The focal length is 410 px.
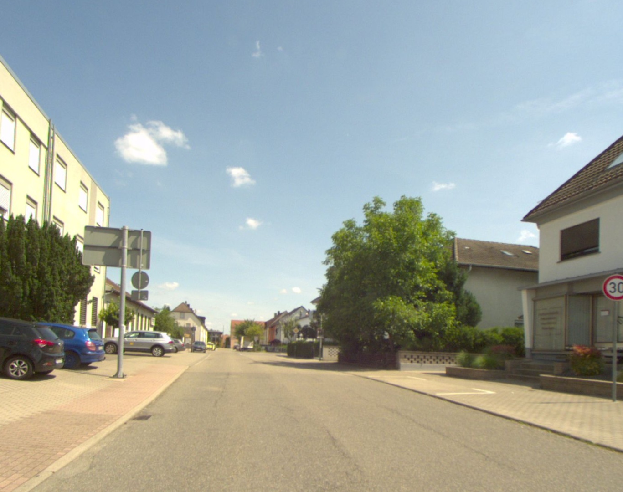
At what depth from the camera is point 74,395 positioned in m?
9.39

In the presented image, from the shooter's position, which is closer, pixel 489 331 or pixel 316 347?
pixel 489 331

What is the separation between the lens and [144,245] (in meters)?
13.5

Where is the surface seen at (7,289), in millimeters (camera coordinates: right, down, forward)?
(-10413, 1511, 14027)

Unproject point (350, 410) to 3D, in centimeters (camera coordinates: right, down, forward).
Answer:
(87, 362, 866)

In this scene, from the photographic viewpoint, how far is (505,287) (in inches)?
1042

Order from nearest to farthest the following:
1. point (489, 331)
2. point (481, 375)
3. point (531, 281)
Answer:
point (481, 375) < point (489, 331) < point (531, 281)

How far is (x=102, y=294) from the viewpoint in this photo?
30.1 metres

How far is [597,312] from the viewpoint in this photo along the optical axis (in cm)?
1622

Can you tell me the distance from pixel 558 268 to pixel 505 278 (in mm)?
8212

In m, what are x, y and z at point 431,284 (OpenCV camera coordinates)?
(7.08, 2.34, 24.69)

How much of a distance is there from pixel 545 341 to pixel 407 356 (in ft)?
20.5

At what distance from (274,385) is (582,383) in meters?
8.90

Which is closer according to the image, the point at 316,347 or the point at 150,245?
the point at 150,245

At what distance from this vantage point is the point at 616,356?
14128 millimetres

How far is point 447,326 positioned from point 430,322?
208cm

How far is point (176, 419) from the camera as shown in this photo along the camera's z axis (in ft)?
25.6

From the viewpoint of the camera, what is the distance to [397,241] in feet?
73.5

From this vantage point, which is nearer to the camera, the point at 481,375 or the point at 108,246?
the point at 108,246

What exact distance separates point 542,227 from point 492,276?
7.06 m

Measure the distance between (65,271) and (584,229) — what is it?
20.6 meters

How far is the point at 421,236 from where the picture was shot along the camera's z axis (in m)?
23.7

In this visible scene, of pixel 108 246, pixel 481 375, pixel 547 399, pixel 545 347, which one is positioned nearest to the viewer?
pixel 547 399
